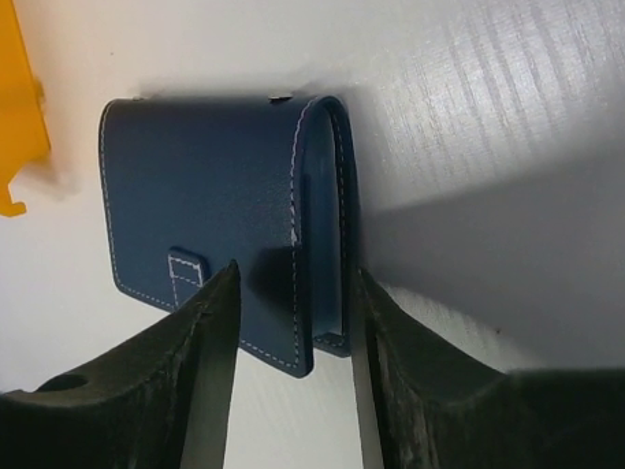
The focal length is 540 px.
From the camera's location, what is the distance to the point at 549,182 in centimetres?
11.2

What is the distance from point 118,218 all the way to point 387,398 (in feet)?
0.53

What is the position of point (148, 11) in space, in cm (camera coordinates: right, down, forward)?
(-5.8, -7.8, 18.4)

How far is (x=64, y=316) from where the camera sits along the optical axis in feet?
1.17

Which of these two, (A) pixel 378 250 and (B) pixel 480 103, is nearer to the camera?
(B) pixel 480 103

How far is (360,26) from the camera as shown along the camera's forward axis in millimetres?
129

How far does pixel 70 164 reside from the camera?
0.887 feet

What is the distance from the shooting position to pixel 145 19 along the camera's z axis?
0.613ft

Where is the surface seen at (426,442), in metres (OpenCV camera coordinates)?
(0.010, 0.018, 0.048)

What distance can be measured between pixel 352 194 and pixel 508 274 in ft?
0.15

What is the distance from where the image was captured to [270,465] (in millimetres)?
236

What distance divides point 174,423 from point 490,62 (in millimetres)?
92

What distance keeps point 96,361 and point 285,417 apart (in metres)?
0.14

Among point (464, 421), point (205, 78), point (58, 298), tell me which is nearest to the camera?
point (464, 421)

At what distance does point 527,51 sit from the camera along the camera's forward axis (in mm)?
105

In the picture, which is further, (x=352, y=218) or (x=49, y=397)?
(x=352, y=218)

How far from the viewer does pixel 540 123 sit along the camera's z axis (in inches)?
4.28

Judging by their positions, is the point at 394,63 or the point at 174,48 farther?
the point at 174,48

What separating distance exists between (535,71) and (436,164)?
31mm

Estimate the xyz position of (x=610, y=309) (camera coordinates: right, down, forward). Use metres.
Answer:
(0.063, 0.016, 0.113)

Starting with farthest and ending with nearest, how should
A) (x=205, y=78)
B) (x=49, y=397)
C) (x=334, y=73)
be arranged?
(x=205, y=78), (x=334, y=73), (x=49, y=397)

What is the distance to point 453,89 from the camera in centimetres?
11.9

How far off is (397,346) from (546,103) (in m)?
0.06
